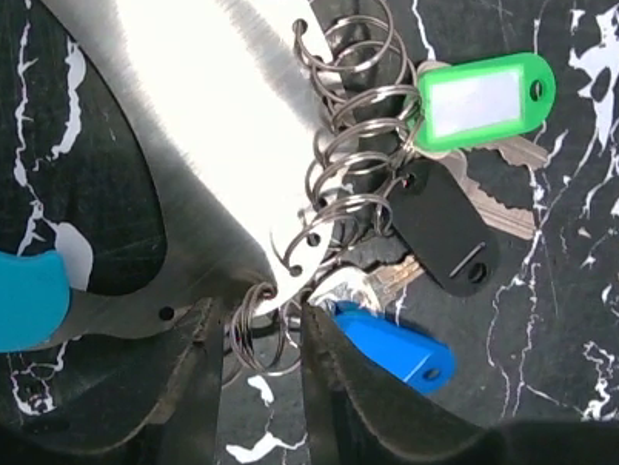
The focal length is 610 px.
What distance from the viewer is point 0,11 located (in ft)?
0.409

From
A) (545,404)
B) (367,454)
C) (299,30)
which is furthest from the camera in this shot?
(545,404)

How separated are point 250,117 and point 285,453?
103 millimetres

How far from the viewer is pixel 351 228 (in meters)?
0.169

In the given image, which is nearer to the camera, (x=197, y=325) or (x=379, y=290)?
(x=197, y=325)

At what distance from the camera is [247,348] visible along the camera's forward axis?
166 millimetres

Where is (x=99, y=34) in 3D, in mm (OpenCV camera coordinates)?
(-46, -44, 131)

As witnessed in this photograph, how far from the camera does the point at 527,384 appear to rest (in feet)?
0.691

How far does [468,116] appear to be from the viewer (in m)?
0.167

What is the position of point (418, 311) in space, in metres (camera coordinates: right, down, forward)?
(0.033, 0.024, 0.186)

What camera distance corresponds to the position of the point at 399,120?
0.152 meters

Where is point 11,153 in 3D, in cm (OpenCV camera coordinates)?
(-6.8, -1.8, 13.3)

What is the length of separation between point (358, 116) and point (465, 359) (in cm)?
8.9

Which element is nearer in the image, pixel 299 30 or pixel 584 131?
pixel 299 30

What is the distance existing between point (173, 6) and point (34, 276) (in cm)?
7.0

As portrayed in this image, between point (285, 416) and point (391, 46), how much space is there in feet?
0.356

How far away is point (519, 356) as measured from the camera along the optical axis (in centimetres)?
20.6

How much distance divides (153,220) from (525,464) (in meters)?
0.127

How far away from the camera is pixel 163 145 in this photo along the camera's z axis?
0.143m

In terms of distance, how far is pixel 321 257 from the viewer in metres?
0.165

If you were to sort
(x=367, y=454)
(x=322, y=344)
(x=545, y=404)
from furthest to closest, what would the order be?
1. (x=545, y=404)
2. (x=322, y=344)
3. (x=367, y=454)

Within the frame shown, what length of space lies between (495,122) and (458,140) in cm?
1.3
